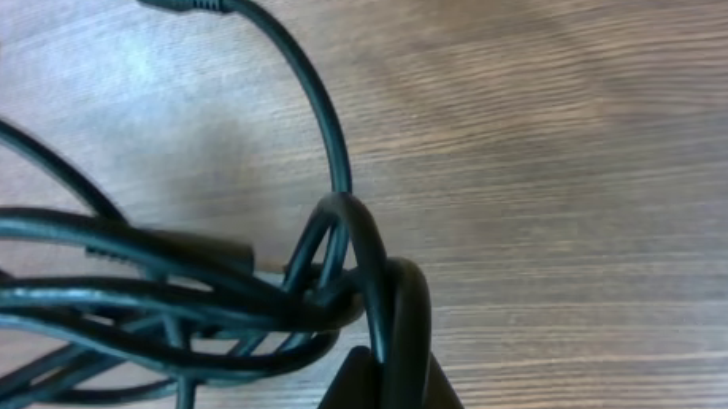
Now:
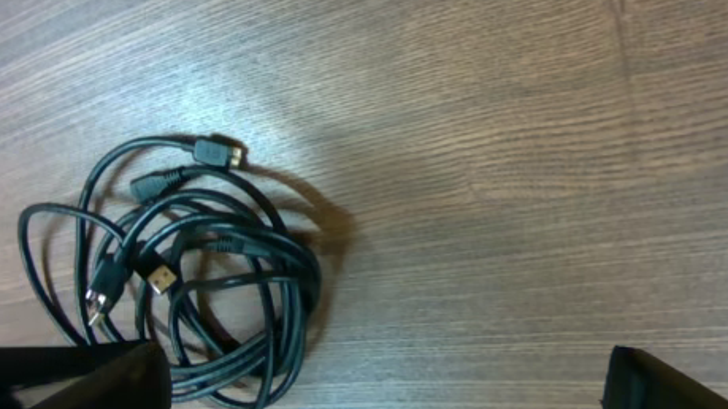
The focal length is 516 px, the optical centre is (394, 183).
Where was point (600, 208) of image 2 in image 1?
[725, 125]
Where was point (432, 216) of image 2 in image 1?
[547, 130]
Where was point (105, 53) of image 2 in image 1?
out of view
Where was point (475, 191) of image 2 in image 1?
[597, 104]
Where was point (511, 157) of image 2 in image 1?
[639, 71]
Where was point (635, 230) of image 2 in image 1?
out of view
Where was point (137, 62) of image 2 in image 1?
out of view
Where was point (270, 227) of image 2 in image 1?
moved
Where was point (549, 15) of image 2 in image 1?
out of view
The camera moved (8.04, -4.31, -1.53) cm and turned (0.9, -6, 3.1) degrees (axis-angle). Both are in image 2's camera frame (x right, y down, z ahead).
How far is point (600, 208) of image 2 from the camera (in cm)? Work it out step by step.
Same point in image 1: (725, 125)
Lens distortion: small
With the camera's turn undone = (725, 125) rotated by (-0.9, 6, -3.1) degrees = (802, 108)
Parallax in x = 802 - 600 = 202 px
Pixels from centre = 802 - 394 = 408 px
Depth = (focal length * move right - pixels from centre * move ahead) / parallax = (516 * 8.04 - 408 * (-1.53)) / 202 = (4148.64 - (-624.24)) / 202 = 4772.88 / 202 = 23.6 cm
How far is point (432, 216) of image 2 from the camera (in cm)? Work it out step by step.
Same point in image 1: (547, 130)
Lens distortion: small
With the camera's turn undone = (547, 130) rotated by (-0.9, 6, -3.1) degrees = (605, 126)
Parallax in x = 605 - 432 = 173 px
Pixels from centre = 605 - 394 = 211 px
Depth = (focal length * move right - pixels from centre * move ahead) / parallax = (516 * 8.04 - 211 * (-1.53)) / 173 = (4148.64 - (-322.83)) / 173 = 4471.47 / 173 = 25.8 cm
